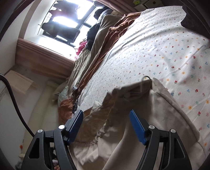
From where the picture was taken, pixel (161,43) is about 187 mm away.
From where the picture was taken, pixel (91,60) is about 812 mm away.
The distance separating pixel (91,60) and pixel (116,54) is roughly 427 mm.
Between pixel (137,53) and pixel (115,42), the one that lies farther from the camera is pixel (115,42).
